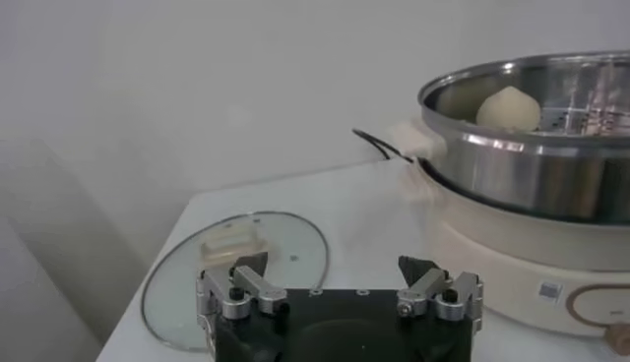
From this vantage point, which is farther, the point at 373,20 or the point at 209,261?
the point at 373,20

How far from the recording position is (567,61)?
42.2cm

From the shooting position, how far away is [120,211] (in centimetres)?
76.8

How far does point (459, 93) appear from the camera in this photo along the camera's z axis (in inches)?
17.23

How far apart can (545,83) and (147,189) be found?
784 millimetres

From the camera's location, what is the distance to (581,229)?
0.253 m

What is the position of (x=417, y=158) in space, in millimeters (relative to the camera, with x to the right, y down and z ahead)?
(119, -27, 382)

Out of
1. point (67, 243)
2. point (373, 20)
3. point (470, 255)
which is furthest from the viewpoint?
point (67, 243)

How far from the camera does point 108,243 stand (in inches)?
31.98

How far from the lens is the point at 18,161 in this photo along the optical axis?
69.6cm

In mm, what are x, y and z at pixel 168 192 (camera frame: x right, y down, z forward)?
(-344, 23, 750)

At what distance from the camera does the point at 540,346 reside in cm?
32.4

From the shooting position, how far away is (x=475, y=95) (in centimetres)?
44.7

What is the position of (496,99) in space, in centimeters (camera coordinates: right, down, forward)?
(23.0, -10.6, 41.3)

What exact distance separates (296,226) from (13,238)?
0.625m

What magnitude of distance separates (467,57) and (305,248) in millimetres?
488

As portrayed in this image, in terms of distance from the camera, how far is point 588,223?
24.8cm

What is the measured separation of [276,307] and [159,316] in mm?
368

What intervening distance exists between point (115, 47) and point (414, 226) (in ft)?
2.065

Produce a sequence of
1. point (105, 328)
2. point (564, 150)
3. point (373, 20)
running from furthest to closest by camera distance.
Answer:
point (105, 328)
point (373, 20)
point (564, 150)

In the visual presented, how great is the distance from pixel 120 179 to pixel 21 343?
14.81 inches

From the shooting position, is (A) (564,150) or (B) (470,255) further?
(B) (470,255)

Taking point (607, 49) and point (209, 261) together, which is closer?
point (209, 261)
